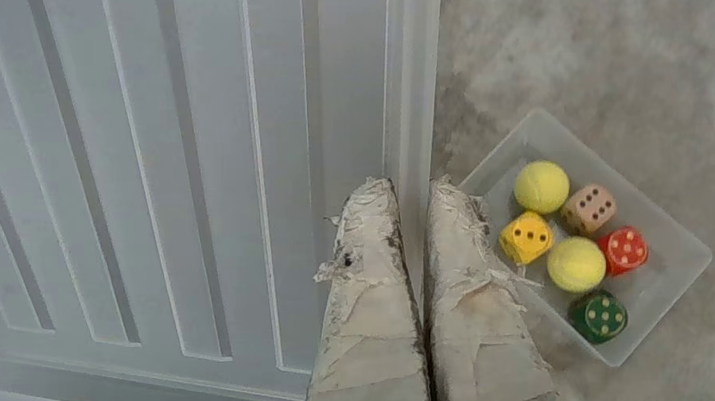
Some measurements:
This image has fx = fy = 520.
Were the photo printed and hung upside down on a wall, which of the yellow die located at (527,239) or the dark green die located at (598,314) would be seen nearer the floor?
the yellow die
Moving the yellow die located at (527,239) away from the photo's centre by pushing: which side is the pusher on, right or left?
left
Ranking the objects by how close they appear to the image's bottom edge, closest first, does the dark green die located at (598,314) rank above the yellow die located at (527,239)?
yes
